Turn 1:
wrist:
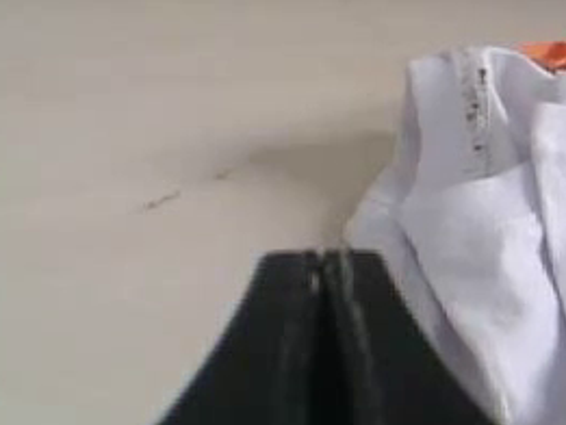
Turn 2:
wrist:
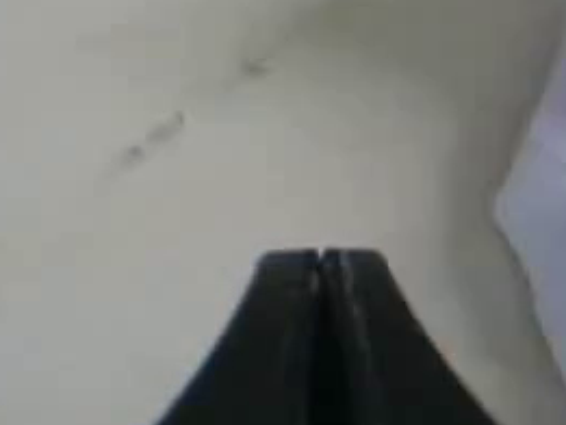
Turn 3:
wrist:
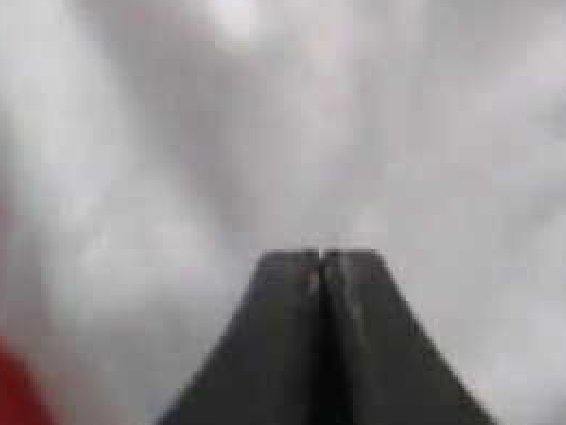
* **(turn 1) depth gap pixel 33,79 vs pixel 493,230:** 0.107 meters
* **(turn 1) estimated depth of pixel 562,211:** 0.345 meters
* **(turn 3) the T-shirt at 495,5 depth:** 0.234 meters
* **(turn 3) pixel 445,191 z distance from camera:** 0.224 meters
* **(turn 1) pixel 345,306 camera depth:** 0.103 meters
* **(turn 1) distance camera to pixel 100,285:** 0.363 meters
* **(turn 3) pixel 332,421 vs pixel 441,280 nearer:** pixel 332,421
